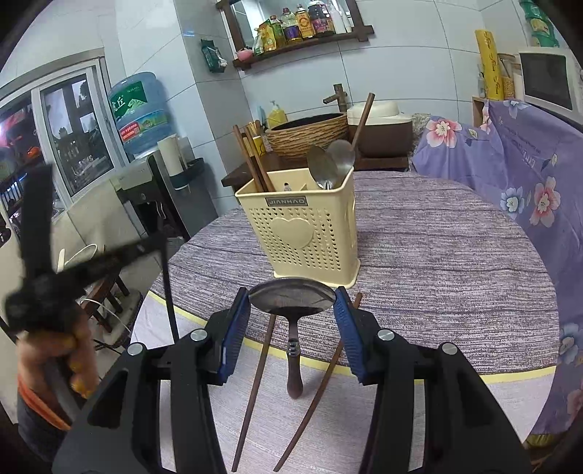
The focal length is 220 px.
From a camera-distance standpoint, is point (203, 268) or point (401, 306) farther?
point (203, 268)

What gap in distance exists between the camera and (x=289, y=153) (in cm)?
87.2

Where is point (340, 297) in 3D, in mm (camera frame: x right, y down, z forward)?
(26, 33, 113)

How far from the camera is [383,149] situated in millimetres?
680

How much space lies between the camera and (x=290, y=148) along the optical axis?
848 millimetres

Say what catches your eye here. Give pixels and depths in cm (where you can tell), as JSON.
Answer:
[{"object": "water cooler jug", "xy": [140, 109]}, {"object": "floral cloth", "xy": [528, 190]}, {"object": "wall shelf", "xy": [302, 45], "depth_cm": 82.6}, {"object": "cloth-covered worktop", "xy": [437, 255], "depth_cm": 29.9}, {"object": "microwave", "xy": [548, 82]}]

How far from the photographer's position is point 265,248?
332 mm

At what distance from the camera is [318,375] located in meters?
0.214

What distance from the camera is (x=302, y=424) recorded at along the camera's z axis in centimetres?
16.8

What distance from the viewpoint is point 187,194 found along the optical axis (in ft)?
3.084

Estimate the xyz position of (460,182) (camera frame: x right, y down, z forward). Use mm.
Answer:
(565, -180, 584)

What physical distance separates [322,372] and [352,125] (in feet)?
2.391

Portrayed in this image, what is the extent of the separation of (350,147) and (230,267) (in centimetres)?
30.5

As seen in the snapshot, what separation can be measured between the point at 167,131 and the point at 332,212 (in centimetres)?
103.2

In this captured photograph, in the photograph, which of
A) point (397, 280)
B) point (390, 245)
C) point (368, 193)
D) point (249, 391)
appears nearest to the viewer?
point (249, 391)

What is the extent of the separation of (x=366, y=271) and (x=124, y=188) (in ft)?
3.776

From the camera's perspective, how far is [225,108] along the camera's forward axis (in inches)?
38.70

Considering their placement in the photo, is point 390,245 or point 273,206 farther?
point 390,245
